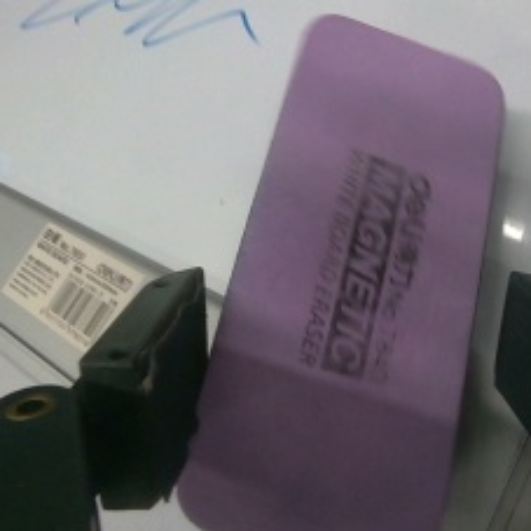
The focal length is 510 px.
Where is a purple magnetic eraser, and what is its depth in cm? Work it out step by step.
Position in the image: (316, 476)
Endpoints: (238, 265), (472, 322)
Size in the image = √((472 − 238)² + (322 − 265)²) = 241 px
Physical size ≈ 4.4 cm
Depth = focal length × physical size ÷ size in the image = 510 × 4.4 ÷ 241 = 9.3 cm
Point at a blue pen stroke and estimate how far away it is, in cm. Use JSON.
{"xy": [164, 26], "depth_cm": 21.7}
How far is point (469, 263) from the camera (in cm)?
9.7
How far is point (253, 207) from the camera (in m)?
0.097
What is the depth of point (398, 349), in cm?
9.1
